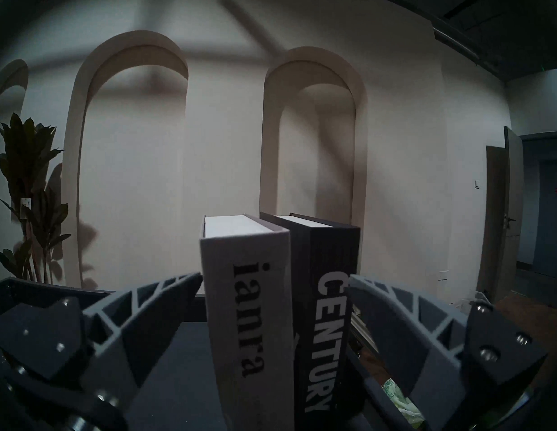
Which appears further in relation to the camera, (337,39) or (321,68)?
(321,68)

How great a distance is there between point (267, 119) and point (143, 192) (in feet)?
3.384

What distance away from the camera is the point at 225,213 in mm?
1401

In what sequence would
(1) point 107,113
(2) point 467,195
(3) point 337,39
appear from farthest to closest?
(2) point 467,195
(3) point 337,39
(1) point 107,113

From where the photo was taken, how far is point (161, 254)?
1.499 m

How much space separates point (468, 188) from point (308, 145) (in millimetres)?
1880

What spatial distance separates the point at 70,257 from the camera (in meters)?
1.252

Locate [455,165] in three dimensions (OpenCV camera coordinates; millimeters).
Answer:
(1843, -514, 2059)

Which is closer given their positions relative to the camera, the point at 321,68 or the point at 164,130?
the point at 164,130

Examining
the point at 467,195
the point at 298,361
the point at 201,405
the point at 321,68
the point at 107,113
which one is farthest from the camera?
the point at 467,195

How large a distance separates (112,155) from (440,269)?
279.0 cm

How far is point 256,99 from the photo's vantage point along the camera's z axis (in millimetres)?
1389

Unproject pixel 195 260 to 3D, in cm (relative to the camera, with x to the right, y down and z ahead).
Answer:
(-53.4, 29.3, 138.6)

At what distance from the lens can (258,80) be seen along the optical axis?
4.543ft

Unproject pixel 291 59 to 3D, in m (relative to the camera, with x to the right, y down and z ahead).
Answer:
(0.102, -1.168, 1.530)

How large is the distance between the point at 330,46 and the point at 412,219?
148.0cm

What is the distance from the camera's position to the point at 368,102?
1565mm

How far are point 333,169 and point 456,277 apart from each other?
6.196 feet

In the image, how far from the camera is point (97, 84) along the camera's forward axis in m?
1.306

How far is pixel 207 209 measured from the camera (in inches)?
54.06

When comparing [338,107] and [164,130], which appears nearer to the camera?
[164,130]

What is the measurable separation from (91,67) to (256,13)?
1.236 m

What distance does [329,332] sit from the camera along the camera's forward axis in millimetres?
178
